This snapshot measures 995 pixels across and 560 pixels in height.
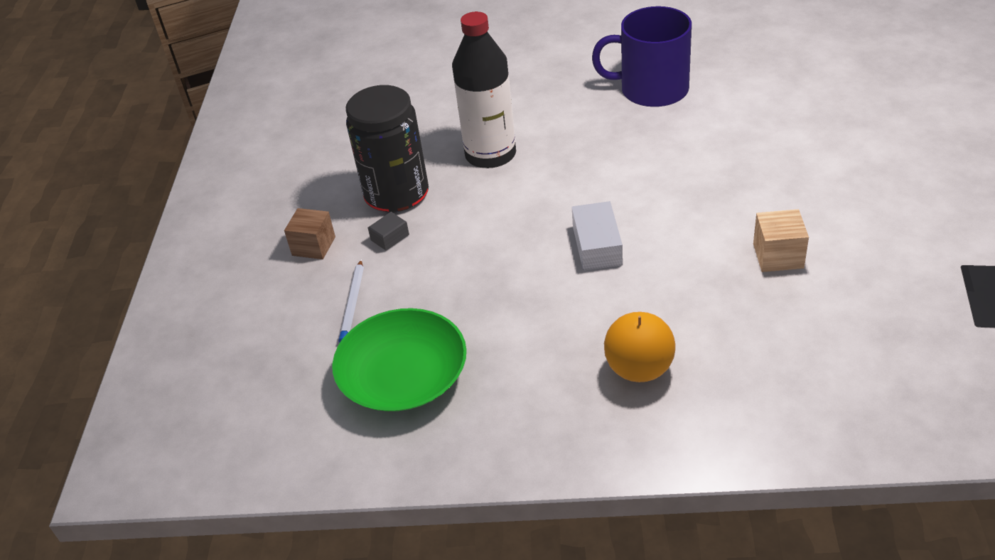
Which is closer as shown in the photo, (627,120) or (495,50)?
(495,50)

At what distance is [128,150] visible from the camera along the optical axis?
294.0 cm

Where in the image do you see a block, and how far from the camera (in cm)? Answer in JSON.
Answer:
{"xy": [310, 233], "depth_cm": 113.4}

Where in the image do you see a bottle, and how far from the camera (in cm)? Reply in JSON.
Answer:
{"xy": [483, 95], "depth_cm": 117.6}

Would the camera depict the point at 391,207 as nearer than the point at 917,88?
Yes

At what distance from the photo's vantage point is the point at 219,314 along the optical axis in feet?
3.648

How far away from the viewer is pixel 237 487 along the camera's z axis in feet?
3.112

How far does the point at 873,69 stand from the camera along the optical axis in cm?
131.9

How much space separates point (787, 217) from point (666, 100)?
29.1cm

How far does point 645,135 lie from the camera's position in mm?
1266

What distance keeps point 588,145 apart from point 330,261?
13.60 inches

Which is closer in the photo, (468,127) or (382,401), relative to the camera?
(382,401)

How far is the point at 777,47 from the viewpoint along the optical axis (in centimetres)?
137.5

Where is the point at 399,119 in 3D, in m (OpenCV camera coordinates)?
(-0.105, -0.174, 1.123)

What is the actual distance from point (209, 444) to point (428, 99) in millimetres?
573

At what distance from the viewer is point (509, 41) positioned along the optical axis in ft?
4.745

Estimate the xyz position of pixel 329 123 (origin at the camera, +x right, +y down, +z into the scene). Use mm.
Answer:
(-217, -203, 1346)

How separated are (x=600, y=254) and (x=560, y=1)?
1.851 feet

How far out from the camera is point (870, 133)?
1228 millimetres
